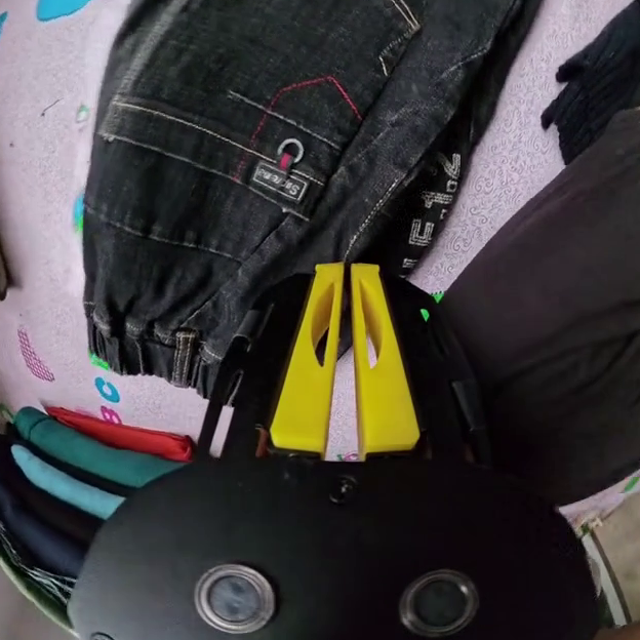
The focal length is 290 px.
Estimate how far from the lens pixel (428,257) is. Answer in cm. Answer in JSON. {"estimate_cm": 21.2}
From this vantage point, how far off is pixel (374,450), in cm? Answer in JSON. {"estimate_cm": 6.6}
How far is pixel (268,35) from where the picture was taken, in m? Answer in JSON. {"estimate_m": 0.121}
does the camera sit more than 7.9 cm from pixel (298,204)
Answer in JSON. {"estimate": true}
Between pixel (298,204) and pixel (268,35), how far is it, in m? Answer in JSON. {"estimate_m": 0.116}
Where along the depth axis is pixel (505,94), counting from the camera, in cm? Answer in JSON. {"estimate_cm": 14.1}
